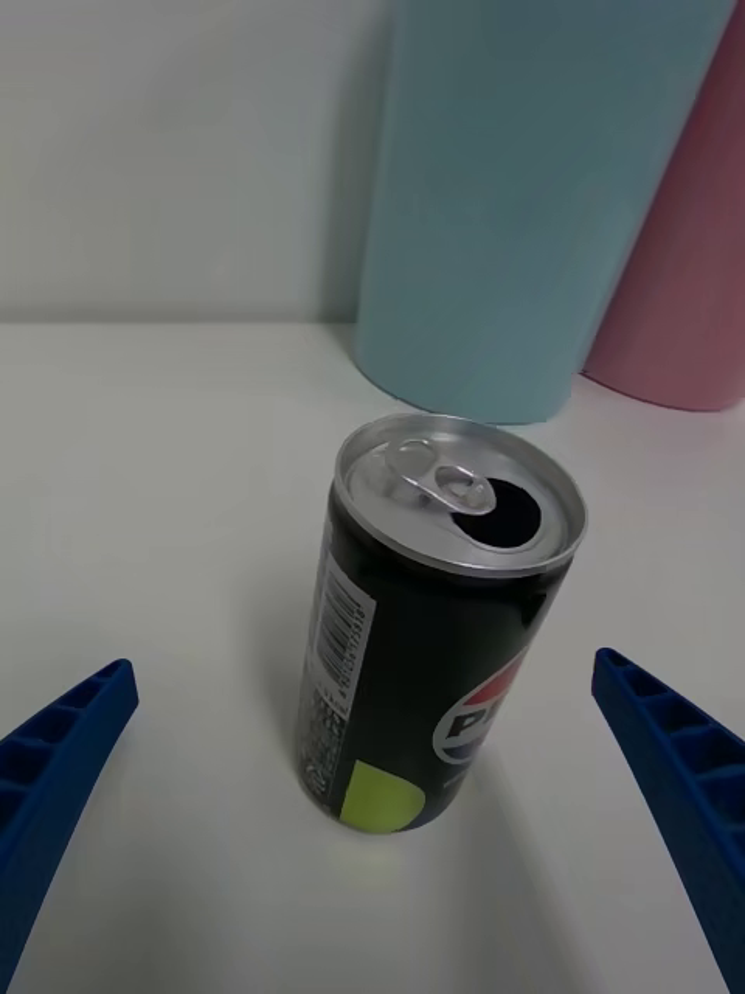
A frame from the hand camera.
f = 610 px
<question>Which of the two, the can or the table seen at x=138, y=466, is further from the camera?</question>
<answer>table</answer>
<question>Please report the distance between the lens and the blue bin. Answer in m. Digits only.</question>
<answer>0.287</answer>
<question>What's the can's width (m)? Digits only.</question>
<answer>0.047</answer>
